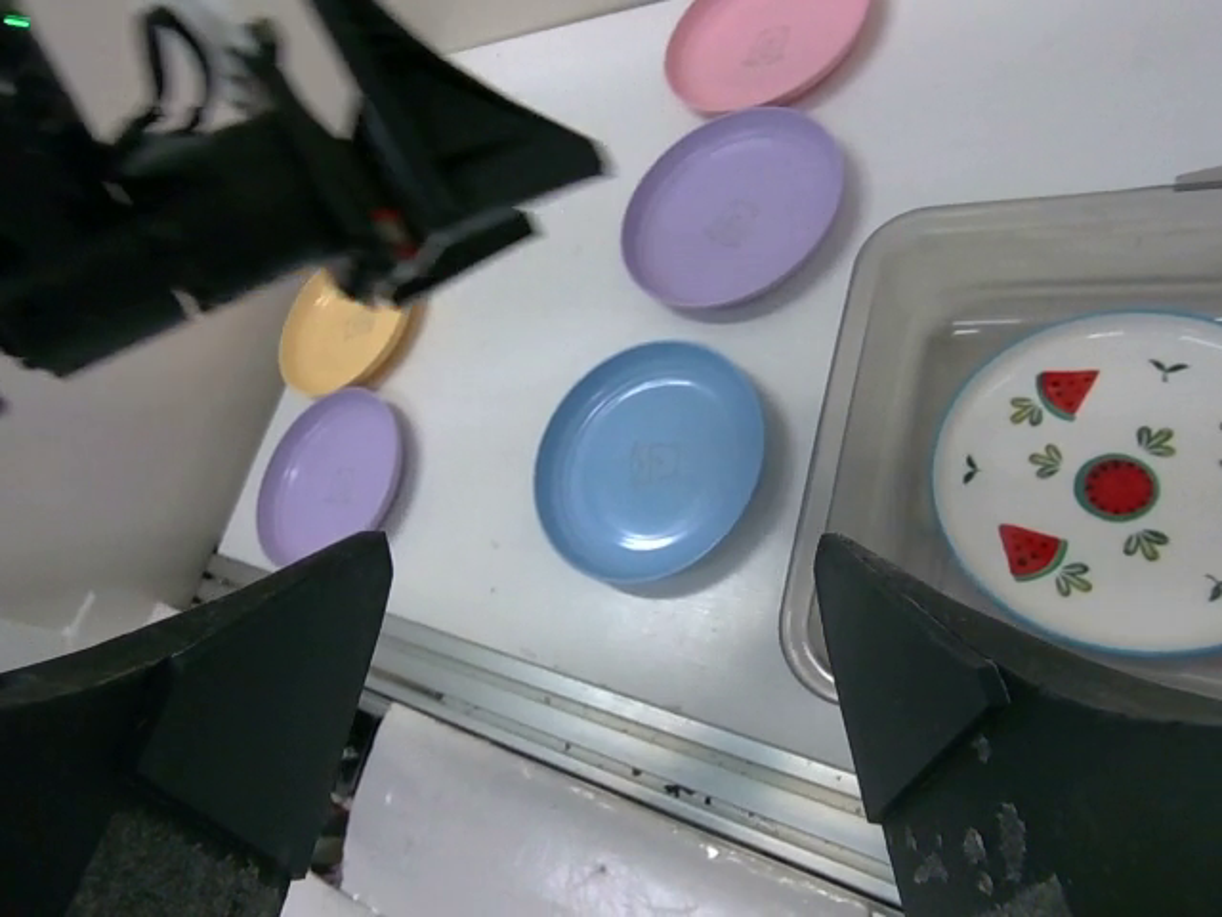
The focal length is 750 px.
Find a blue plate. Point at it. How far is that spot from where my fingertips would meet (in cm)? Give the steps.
Where the fingertips would meet: pixel (598, 549), depth ≈ 14.9 cm
Blue plate: pixel (652, 449), depth ≈ 60.0 cm
Ahead = object depth − fingertip depth = 60.0 − 14.9 = 45.1 cm
Right of the fingertips ≈ 2.5 cm
Down from the fingertips ≈ -2.2 cm
Total distance = √(ahead² + right² + down²) = √(45.1² + 2.5² + (-2.2)²) = 45.2 cm
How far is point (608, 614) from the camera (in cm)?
57.3
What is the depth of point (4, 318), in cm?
21.2
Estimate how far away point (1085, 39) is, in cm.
54.8
